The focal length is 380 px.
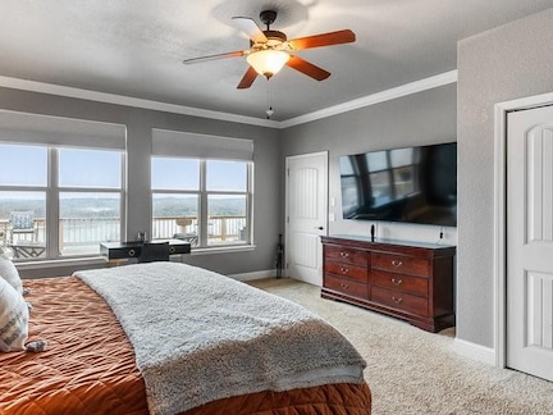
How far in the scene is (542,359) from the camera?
117 inches

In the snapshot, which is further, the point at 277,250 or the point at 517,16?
the point at 277,250

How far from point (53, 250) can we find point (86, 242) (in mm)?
401

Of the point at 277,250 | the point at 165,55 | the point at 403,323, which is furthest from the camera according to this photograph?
the point at 277,250

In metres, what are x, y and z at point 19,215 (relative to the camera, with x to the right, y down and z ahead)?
(-2.95, 0.10, 4.02)

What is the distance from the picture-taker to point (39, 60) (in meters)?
3.32

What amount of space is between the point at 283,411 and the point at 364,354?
196 centimetres

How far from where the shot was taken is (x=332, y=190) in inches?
214

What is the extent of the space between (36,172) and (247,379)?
393 centimetres

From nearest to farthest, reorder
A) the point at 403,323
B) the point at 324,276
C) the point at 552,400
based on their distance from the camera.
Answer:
1. the point at 552,400
2. the point at 403,323
3. the point at 324,276

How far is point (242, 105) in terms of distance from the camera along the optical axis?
5.16 m

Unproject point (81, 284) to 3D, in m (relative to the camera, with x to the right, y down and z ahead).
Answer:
(-1.31, 0.52, 2.41)

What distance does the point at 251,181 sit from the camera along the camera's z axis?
6.02 meters

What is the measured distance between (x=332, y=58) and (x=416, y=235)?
2204mm

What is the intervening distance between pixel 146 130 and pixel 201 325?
378cm

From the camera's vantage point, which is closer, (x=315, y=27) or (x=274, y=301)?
(x=274, y=301)

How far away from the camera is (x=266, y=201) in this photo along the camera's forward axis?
20.2 ft

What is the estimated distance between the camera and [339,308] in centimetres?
456

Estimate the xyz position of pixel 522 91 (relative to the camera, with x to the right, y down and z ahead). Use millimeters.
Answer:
(1779, -852, 3016)

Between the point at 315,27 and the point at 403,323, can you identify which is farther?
the point at 403,323

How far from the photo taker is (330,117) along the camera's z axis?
17.8ft

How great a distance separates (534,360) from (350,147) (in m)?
3.02

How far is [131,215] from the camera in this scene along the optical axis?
470 centimetres
